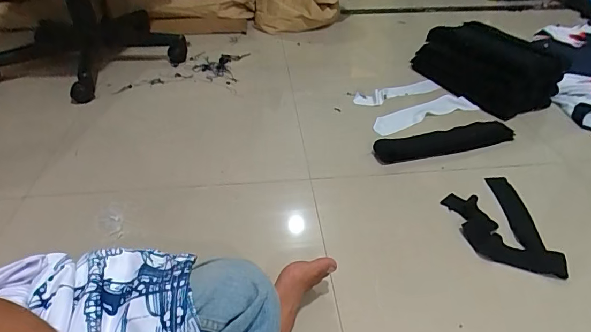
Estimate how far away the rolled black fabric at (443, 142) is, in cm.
94.2
